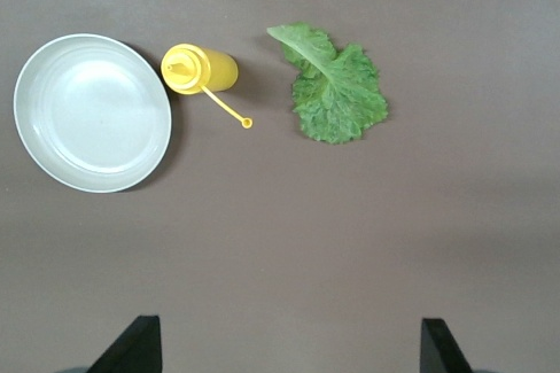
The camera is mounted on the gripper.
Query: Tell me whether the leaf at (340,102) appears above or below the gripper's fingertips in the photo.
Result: above
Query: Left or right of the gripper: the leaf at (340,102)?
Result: right
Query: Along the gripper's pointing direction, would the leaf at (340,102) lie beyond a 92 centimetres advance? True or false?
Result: false
